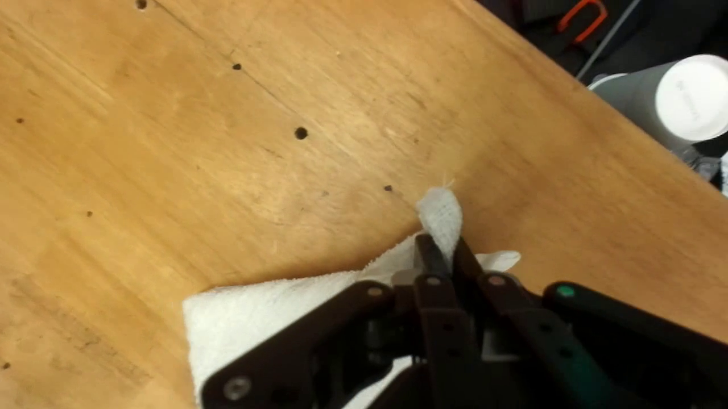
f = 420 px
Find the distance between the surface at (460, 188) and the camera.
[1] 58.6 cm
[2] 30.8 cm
2
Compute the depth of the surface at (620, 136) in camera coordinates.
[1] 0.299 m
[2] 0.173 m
1
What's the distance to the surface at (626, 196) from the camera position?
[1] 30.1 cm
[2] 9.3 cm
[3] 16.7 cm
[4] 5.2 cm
1
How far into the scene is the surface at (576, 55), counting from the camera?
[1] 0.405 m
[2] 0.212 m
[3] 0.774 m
1
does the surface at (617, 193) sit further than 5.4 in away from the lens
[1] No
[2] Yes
2
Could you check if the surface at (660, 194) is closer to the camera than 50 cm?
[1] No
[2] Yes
2
